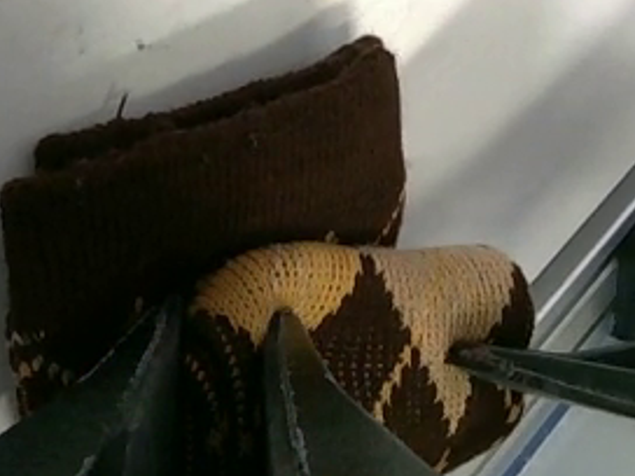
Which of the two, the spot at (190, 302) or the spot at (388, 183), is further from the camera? the spot at (388, 183)
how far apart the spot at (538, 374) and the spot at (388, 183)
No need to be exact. 4 cm
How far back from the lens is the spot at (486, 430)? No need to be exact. 18 cm
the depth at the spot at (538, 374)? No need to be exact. 16 cm
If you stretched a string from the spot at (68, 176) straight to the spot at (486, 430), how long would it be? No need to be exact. 9 cm
